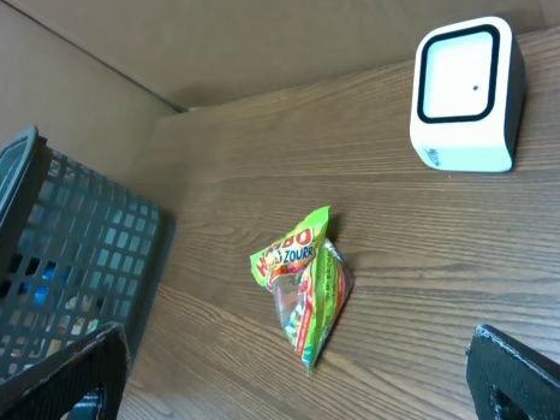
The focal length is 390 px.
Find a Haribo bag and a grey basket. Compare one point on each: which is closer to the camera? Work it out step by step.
Haribo bag: pixel (297, 267), depth ≈ 43.7 cm
Grey basket: pixel (65, 282), depth ≈ 58.6 cm
Compare the depths: 43.7 < 58.6
Closer: Haribo bag
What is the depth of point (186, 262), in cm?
67.8
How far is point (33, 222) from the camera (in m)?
0.55
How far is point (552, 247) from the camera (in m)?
0.32
